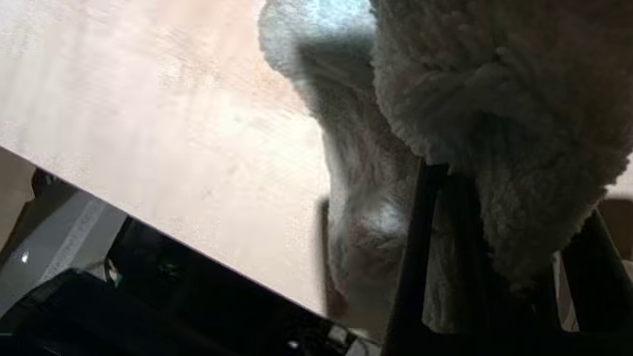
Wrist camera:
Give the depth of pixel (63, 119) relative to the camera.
It's 0.277 m away.
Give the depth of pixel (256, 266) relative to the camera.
It's 0.273 m away.
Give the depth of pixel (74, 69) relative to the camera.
It's 0.272 m away.
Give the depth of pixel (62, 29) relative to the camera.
It's 0.269 m away.
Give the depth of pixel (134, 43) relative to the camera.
It's 0.264 m away.
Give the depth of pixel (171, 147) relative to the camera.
It's 0.271 m away.
